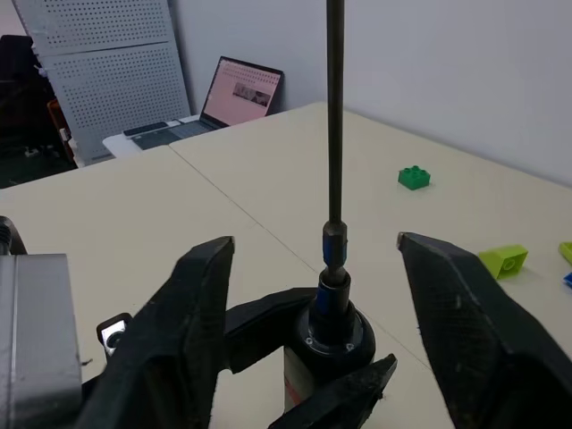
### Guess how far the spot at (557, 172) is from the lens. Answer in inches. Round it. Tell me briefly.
That's 21 inches.

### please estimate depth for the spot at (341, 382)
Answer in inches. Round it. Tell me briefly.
5 inches from the camera.

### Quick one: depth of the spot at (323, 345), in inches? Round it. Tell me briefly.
That's 5 inches.

